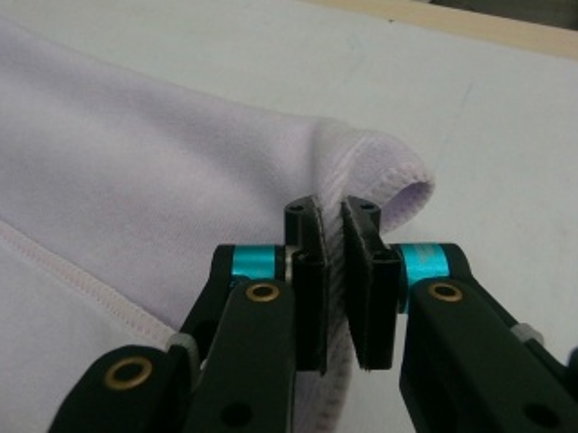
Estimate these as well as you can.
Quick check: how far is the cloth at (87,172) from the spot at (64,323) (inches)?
2.6in.

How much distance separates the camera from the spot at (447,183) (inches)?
7.6in.

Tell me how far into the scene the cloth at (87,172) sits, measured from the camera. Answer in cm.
17.3cm.

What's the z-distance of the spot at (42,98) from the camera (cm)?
19.2cm.

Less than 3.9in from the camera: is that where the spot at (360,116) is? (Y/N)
N.

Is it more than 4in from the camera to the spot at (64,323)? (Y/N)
Y.

